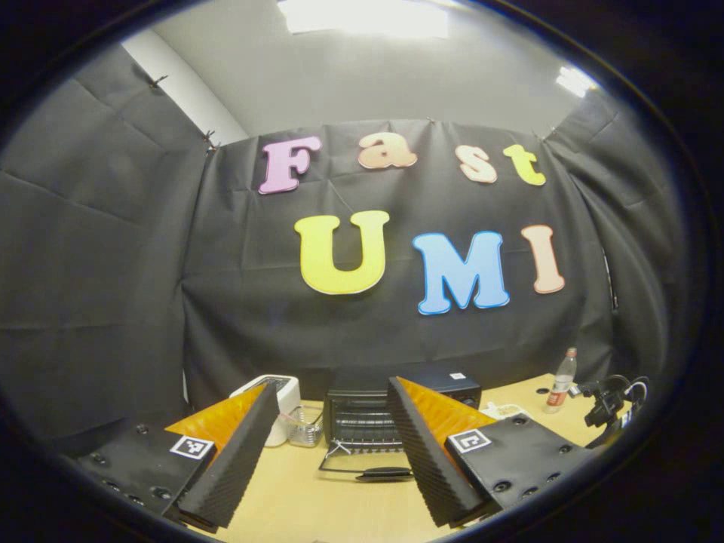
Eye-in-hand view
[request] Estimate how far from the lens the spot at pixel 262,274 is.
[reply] 84.4 cm.
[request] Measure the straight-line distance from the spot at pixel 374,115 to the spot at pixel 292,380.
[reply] 272.2 cm.
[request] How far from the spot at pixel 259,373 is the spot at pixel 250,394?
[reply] 81.9 cm.
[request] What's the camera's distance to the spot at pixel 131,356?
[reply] 45.6 cm.
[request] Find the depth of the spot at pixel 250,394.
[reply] 11.3 cm.
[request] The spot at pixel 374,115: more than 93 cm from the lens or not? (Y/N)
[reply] Y.
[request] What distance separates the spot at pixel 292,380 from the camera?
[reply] 61.0 cm.
